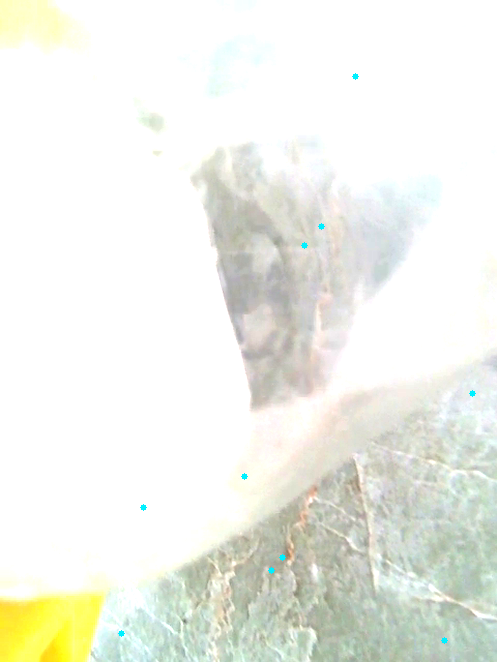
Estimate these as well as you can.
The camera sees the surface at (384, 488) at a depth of 7.2 cm.
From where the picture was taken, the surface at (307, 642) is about 8.6 cm away.
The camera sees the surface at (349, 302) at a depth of 7.0 cm.
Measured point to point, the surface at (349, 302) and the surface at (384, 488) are 3.4 cm apart.
